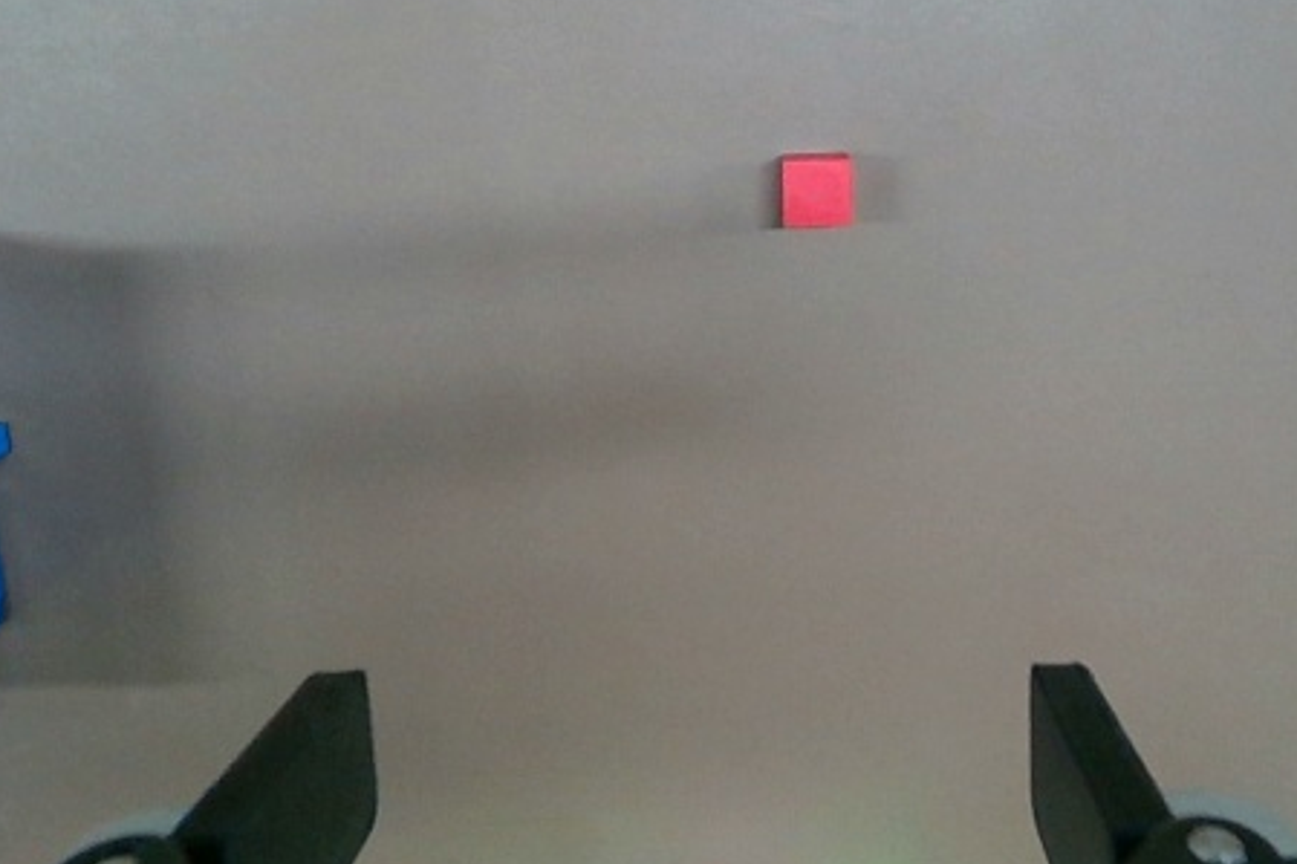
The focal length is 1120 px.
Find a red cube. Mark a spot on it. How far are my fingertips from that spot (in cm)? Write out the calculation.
Where the fingertips would meet: pixel (704, 689), depth ≈ 16.4 cm
Red cube: pixel (818, 177), depth ≈ 57.1 cm
Ahead = object depth - fingertip depth = 57.1 - 16.4 = 40.7 cm
Right of the fingertips ≈ 3.2 cm
Down from the fingertips ≈ -11.3 cm
Total distance = sqrt(ahead^2 + right^2 + down^2) = sqrt(40.7^2 + 3.2^2 + (-11.3)^2) = 42.4 cm
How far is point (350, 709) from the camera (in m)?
0.147
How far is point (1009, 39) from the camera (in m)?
0.590
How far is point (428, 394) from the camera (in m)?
0.629
